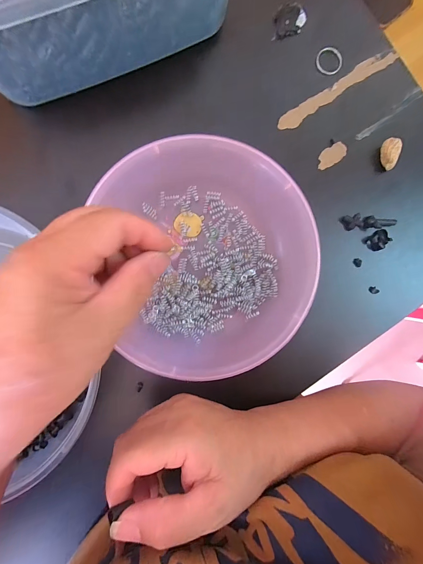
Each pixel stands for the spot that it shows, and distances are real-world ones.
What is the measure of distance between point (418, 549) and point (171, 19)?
387 millimetres

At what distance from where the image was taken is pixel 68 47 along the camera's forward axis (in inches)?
7.83

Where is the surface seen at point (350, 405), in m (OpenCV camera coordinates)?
(0.125, 0.112, 0.242)

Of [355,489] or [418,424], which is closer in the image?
[355,489]

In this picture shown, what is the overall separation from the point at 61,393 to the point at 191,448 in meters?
0.083

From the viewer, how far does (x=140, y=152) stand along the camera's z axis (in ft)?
0.696

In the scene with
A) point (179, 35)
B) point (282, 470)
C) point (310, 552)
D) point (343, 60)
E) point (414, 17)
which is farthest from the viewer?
point (414, 17)

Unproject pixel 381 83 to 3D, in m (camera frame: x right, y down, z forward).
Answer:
(0.166, -0.195, 0.262)

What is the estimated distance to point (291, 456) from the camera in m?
0.194

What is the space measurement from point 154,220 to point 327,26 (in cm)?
24.9

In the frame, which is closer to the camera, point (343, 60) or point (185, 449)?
point (185, 449)

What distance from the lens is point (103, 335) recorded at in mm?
132

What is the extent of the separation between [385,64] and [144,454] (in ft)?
1.271

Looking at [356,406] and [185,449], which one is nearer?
[185,449]

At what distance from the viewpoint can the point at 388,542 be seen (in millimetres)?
147

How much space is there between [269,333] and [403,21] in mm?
615

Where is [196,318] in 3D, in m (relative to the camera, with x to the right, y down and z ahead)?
(-0.013, 0.033, 0.240)

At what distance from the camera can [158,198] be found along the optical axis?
0.789ft

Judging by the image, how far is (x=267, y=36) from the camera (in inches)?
10.01

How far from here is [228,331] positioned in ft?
0.797

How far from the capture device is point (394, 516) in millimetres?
156

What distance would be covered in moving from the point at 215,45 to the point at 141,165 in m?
0.153

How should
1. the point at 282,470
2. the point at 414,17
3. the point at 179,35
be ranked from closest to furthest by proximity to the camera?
1. the point at 282,470
2. the point at 179,35
3. the point at 414,17
